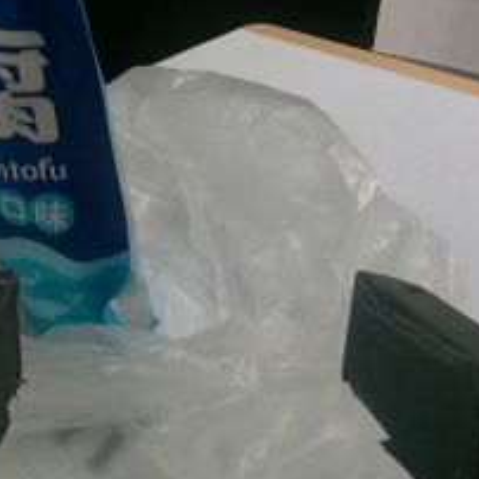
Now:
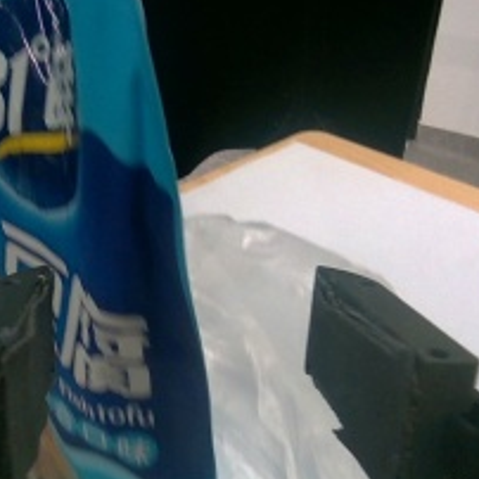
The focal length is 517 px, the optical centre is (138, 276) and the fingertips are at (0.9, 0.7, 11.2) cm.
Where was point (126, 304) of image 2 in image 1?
[23, 20]
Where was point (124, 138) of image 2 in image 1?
out of view
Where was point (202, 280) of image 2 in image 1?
[136, 125]
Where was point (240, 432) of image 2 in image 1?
[173, 261]
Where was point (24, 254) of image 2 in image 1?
out of view
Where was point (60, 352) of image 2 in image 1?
out of view
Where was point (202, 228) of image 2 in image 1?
[136, 82]
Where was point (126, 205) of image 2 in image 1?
out of view
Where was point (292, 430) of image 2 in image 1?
[222, 249]
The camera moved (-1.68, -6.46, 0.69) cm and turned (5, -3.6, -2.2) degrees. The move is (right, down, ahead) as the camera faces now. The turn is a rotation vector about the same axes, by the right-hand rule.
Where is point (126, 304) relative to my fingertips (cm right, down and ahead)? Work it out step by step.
In image 1: (23, 20)
Lens distortion: small
Corrected for the turn = (23, 20) rotated by (-5, 3.6, 2.2) degrees = (69, 73)
Shift in y = 73 − 304 = -231 px
Pixels from centre = 73 − 276 = -203 px
Depth = (focal length × move down − pixels from centre × move ahead) ÷ shift = (517 × (-6.46) − (-203) × 0.69) ÷ (-231) = (-3339.82 − (-140.07)) ÷ (-231) = -3199.75 ÷ (-231) = 13.9 cm
Right of the camera = (x − centre x) × depth ÷ focal length = (126 − 138) × 13.9 ÷ 517 = -0.3 cm
Down from the camera = (y − centre y) × depth ÷ focal length = (304 − 276) × 13.9 ÷ 517 = 0.8 cm
Offset = (right, down, depth) − fingertips = (-0.3, 0.8, 13.9) − (0.9, 0.7, 11.2) = (-1.2, 0.1, 2.7) cm
Between the fingers? no
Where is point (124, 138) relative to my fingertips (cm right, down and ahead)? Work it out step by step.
In image 1: out of view, so can't triangulate
Estimated depth ≈ 11.9 cm
Right of the camera = (x − centre x) × depth ÷ focal length = (124 − 138) × 11.9 ÷ 517 = -0.3 cm
Down from the camera = (y − centre y) × depth ÷ focal length = (138 − 276) × 11.9 ÷ 517 = -3.2 cm
Offset = (right, down, depth) − fingertips = (-0.3, -3.2, 11.9) − (0.9, 0.7, 11.2) = (-1.2, -3.9, 0.7) cm
Between the fingers? no
